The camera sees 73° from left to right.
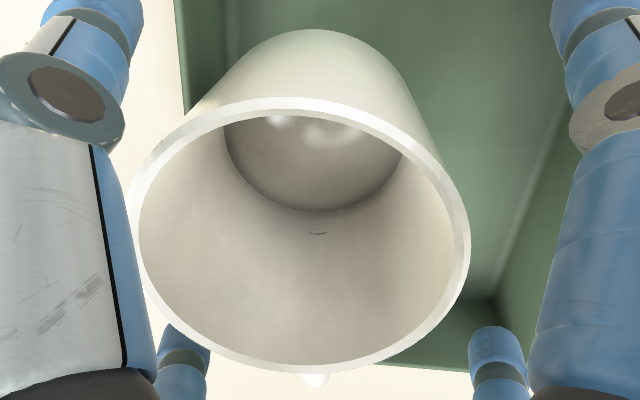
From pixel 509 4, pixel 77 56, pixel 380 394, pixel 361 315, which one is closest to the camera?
pixel 77 56

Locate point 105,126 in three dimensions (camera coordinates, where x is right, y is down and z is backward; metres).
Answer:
(-0.038, -0.013, -0.076)

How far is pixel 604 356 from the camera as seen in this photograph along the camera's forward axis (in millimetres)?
48

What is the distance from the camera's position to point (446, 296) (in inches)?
4.59

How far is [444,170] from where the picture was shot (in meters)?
0.097

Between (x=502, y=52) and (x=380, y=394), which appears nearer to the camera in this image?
(x=502, y=52)

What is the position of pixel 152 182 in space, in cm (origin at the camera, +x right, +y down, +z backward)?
(-4.1, -0.4, -10.5)

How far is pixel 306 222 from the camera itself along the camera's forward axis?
199 millimetres

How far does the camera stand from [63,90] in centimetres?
7.4

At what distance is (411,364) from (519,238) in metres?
0.109

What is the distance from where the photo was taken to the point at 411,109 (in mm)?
122

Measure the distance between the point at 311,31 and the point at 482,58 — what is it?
0.119 meters

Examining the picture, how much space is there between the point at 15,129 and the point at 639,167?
0.090 metres

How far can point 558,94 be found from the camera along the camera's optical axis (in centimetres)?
24.3

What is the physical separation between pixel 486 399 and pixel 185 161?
129 millimetres

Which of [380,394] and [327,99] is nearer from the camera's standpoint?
[327,99]

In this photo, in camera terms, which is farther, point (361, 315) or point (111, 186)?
point (361, 315)

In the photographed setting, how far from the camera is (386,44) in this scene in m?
0.233

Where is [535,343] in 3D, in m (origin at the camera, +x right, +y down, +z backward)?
(0.029, 0.019, -0.058)

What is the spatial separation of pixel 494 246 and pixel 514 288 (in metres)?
0.030

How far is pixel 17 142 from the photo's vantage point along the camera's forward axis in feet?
0.207

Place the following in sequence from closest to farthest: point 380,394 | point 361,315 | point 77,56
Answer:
point 77,56, point 361,315, point 380,394
